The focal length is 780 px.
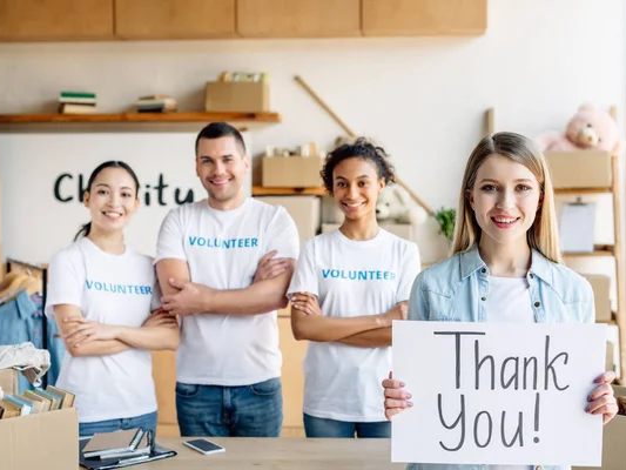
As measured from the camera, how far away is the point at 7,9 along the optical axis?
426 centimetres

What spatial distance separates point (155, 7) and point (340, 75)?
106cm

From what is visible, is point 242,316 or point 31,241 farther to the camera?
point 31,241

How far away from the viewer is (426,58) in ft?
14.1

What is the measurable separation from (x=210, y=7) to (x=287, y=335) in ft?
5.83

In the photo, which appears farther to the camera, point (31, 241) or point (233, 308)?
point (31, 241)

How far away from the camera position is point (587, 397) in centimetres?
148

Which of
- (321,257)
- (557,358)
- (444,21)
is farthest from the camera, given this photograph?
(444,21)

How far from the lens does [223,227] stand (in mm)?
2477

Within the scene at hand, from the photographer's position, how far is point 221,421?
2.41 metres

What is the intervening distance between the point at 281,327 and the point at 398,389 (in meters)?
2.48

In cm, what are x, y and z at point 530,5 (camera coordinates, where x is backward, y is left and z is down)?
(-419, -118, -124)

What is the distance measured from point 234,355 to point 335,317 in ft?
1.23

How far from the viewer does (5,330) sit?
314cm

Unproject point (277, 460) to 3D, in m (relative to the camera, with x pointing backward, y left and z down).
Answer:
(-1.84, 0.08, 0.53)

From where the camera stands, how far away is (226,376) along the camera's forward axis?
7.84ft

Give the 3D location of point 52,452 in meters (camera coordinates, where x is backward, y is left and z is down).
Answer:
(-1.52, 0.51, 0.42)

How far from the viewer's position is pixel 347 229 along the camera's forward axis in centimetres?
236

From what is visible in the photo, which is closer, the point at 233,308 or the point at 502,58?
the point at 233,308

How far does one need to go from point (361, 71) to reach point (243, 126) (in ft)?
2.39

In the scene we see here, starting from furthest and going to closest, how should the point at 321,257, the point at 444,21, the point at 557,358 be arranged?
the point at 444,21 > the point at 321,257 > the point at 557,358

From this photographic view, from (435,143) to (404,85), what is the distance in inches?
14.4

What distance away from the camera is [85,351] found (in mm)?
2203
